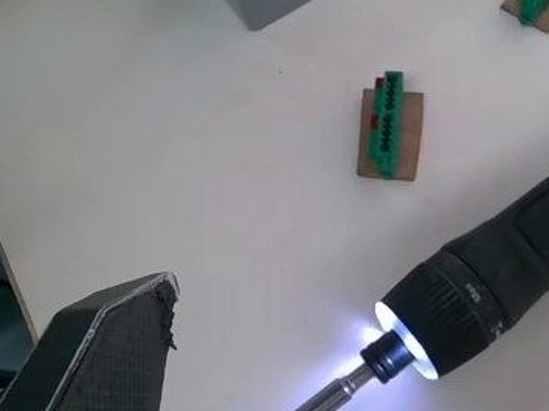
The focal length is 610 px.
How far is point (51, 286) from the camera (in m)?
0.268
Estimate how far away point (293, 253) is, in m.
0.261
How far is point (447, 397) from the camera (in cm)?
23.0
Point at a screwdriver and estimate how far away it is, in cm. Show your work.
Pixel: (462, 297)
Edge pixels: (471, 231), (532, 305)
Span in the image = √((532 - 471)² + (305 - 231)²) = 96 px
Actual span ≈ 3.3 cm
Depth = focal length × actual span / span in the image = 610 × 3.3 / 96 = 21.0 cm
